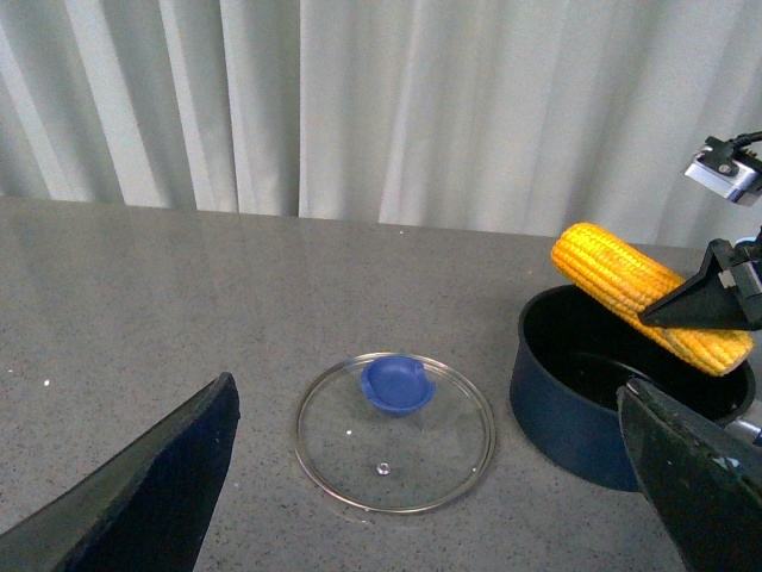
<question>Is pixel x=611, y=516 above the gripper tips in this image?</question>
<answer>No.</answer>
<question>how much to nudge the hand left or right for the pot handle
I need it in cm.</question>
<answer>24.3 centimeters right.</answer>
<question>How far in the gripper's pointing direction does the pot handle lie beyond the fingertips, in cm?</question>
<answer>About 15.5 centimeters, forward only.</answer>
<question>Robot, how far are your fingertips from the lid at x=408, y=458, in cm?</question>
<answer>About 29.5 centimeters.</answer>
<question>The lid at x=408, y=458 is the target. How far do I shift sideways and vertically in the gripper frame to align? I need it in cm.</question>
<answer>You'd move 1.5 centimeters right and 23.1 centimeters down.</answer>
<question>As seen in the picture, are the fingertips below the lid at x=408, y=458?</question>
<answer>No.</answer>
